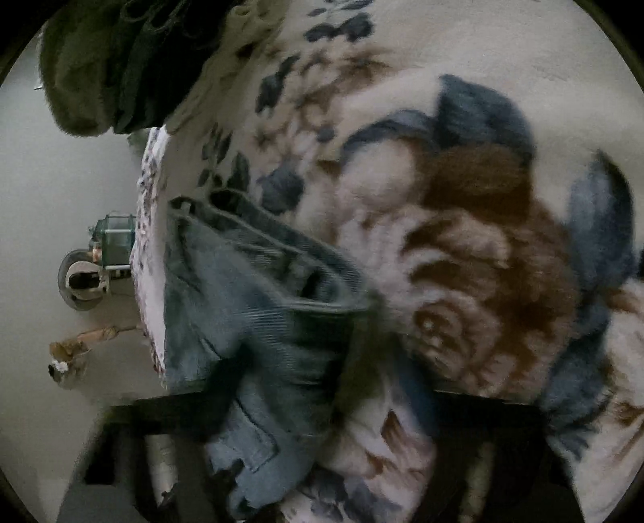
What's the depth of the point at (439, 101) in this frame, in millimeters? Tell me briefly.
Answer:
The distance from the camera to the point at (439, 101) is 84 mm.
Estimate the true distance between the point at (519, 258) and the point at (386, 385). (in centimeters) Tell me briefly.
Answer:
The distance of the point at (519, 258) from the point at (386, 385) is about 9.0 cm.
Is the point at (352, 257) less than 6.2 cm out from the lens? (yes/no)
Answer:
no
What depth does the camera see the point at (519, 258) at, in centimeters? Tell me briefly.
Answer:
The distance between the lens and the point at (519, 258) is 7.3 cm.
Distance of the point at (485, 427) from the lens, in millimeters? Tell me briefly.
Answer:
Along the camera's viewing axis, the point at (485, 427) is 76 mm out.
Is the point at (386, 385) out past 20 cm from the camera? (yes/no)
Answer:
no
